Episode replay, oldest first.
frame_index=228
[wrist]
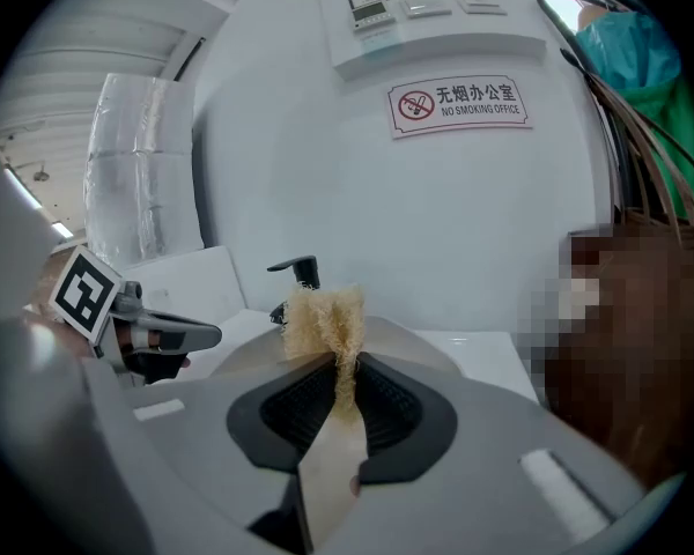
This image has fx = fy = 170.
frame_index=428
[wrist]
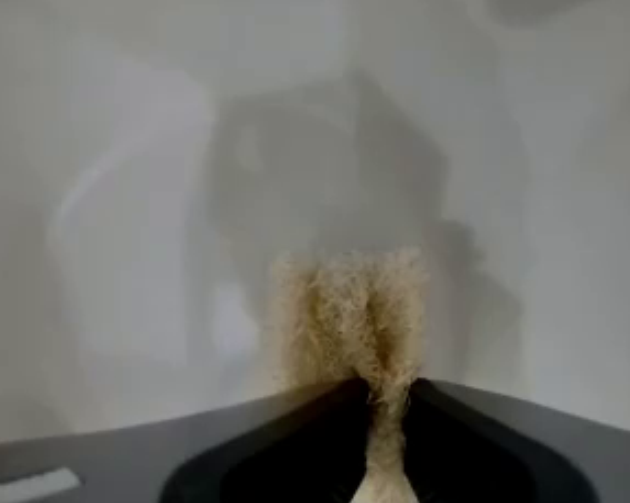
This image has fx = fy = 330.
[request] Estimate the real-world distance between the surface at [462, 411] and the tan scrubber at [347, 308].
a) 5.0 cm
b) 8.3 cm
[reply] a) 5.0 cm
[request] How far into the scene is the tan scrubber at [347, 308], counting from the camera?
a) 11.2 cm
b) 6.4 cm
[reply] a) 11.2 cm
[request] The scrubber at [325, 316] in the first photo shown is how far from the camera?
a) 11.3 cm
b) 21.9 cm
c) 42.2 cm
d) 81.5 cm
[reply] a) 11.3 cm
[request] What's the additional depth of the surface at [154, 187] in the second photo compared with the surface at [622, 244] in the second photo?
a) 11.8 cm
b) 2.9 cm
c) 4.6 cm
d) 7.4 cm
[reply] c) 4.6 cm
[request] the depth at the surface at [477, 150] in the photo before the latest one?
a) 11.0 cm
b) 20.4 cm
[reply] b) 20.4 cm
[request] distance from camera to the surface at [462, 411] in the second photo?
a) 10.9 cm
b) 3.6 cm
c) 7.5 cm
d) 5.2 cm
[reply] c) 7.5 cm
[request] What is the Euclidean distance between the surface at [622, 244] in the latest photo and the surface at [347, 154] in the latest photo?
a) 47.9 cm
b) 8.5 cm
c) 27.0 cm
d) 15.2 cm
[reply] b) 8.5 cm
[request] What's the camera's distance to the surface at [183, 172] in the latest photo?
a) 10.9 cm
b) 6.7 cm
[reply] a) 10.9 cm
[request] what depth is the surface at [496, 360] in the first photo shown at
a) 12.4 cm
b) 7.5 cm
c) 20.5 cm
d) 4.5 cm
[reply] c) 20.5 cm
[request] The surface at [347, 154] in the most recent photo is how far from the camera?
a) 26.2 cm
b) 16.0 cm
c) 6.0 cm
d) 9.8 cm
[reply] d) 9.8 cm
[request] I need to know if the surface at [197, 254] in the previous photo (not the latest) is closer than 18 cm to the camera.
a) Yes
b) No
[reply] b) No
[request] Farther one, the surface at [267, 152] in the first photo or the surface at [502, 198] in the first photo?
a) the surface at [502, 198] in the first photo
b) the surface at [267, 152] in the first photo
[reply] b) the surface at [267, 152] in the first photo
